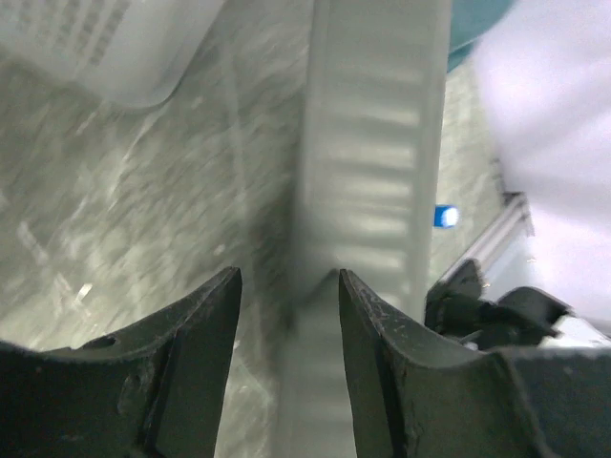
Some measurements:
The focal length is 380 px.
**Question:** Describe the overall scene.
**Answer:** The view looks down past two dark fingers at a grey, scuffed surface. A long, pale grey ridged object runs through the middle, and part of a perforated white object is at the upper left. The right side is blurry, with a pale area, a small blue item and some dark objects.

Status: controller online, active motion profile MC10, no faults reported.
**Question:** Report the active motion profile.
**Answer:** MC10.

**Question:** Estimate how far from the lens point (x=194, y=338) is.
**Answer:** 9.0 centimetres.

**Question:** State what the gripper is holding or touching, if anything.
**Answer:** The long grey object runs between the gripper's fingers, but it isn't clear whether they are touching it.

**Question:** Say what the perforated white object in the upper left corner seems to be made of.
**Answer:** It seems to be made of white plastic.

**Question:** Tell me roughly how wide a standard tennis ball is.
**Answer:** A standard tennis ball is about 6.7 centimetres across.

